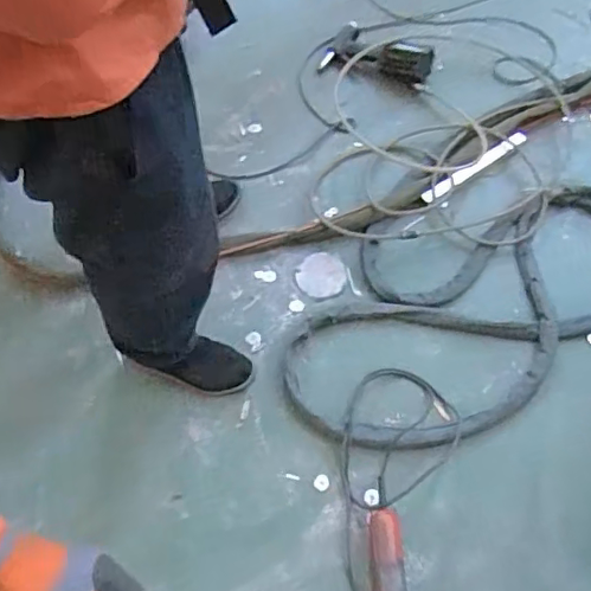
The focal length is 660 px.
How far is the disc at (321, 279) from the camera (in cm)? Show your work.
Endpoints: (294, 275), (349, 275)
True size ≈ 11.9 cm
Size in the image = 349 - 294 = 55 px
Distance = focal length * true size / size in the image = 660 * 11.9 / 55 = 142.8 cm
